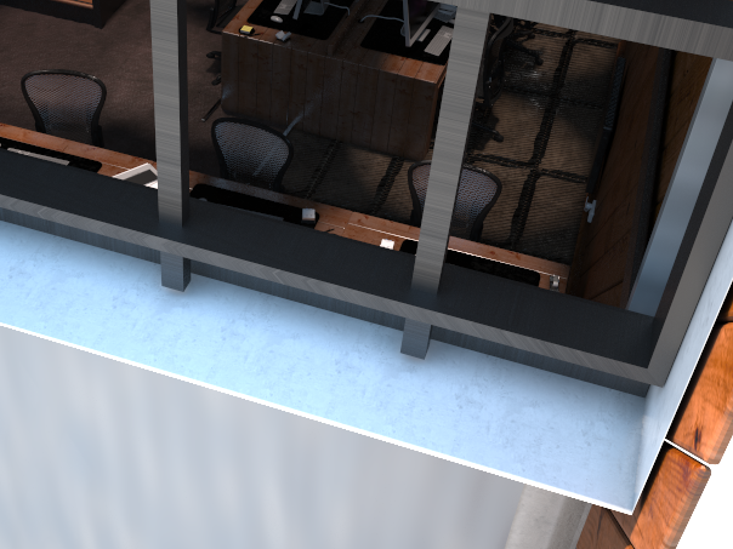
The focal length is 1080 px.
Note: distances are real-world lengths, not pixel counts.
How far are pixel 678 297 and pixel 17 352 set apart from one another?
2323mm

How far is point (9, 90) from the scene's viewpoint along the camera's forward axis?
871cm

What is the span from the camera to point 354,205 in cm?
804

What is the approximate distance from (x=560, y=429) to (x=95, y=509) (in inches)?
89.4

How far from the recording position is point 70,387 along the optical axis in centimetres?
368

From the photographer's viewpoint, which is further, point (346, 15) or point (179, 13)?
point (346, 15)

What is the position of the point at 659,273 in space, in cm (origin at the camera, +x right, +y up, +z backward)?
(71, 1, -268)

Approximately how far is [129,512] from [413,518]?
1.17 metres

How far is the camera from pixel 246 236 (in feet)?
8.32

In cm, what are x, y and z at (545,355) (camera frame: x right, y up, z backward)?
(39, -18, -241)

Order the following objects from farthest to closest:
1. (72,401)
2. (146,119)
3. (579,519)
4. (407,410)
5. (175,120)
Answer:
(146,119), (72,401), (579,519), (407,410), (175,120)

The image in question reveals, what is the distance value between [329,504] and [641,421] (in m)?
1.42

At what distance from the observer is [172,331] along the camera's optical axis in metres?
2.62

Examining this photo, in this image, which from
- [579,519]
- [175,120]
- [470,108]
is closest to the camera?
[470,108]

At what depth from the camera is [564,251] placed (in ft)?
25.9

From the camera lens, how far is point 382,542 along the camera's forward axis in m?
3.73

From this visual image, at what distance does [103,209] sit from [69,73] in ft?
16.1

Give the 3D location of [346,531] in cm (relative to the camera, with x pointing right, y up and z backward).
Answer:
(-7, -88, -375)

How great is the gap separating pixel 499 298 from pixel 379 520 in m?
1.44

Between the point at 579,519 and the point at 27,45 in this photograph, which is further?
the point at 27,45

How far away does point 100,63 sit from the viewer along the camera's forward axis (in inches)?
359

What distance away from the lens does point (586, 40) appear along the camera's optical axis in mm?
10129

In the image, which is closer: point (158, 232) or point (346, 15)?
point (158, 232)
